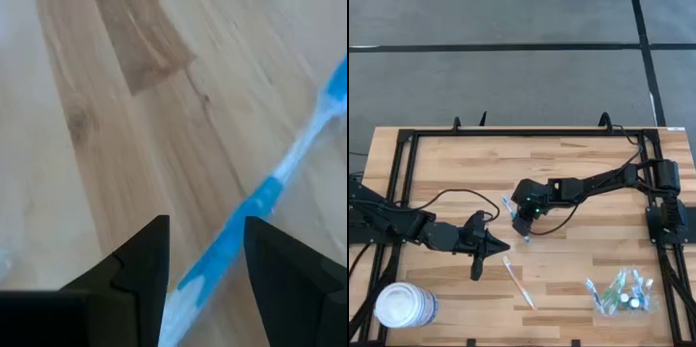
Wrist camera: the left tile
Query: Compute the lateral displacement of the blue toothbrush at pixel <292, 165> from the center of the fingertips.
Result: My estimate is 3.8 centimeters right.
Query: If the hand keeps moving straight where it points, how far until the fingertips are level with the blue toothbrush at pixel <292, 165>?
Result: Something like 2.9 centimeters.
